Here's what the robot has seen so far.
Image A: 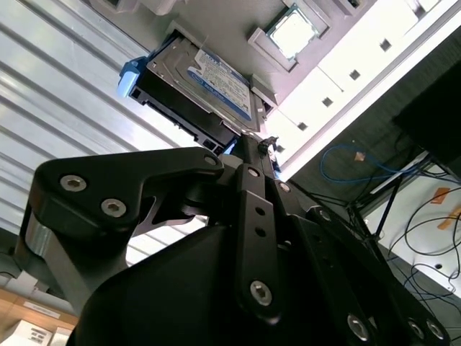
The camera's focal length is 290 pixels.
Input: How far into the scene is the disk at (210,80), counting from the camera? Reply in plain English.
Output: That's 213 mm.
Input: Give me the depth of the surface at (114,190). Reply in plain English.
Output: About 79 mm from the camera.
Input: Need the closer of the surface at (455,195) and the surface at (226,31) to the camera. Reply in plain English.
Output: Should be the surface at (226,31).
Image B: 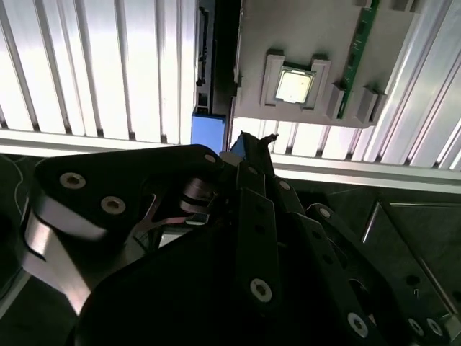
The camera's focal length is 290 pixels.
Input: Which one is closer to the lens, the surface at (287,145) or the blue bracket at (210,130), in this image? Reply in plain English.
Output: The blue bracket at (210,130), it seems.
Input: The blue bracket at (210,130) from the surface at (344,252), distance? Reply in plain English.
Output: I'd say 106 mm.
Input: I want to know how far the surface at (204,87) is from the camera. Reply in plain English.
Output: It's 166 mm away.
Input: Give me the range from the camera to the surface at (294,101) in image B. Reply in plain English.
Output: Depth: 307 mm.
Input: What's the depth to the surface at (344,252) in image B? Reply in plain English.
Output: Depth: 105 mm.
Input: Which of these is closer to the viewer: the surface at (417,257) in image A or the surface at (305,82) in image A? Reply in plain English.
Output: the surface at (305,82) in image A
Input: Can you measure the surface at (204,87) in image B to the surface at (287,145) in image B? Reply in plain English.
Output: I get 213 mm.
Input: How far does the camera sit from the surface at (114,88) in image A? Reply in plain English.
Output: Maybe 321 mm.
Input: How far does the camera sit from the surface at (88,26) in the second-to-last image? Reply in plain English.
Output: Around 287 mm.
